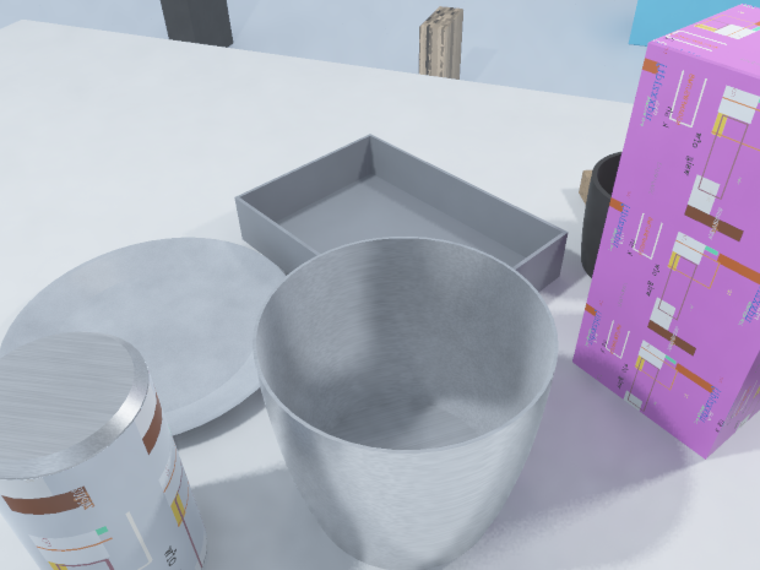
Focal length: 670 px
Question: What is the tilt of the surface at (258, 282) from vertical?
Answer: 70 degrees

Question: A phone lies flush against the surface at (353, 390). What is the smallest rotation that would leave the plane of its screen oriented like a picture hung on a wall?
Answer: 12 degrees

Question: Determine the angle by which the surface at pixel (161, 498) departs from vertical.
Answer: 0 degrees

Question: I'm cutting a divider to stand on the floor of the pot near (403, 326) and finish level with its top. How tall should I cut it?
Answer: 0.106 m

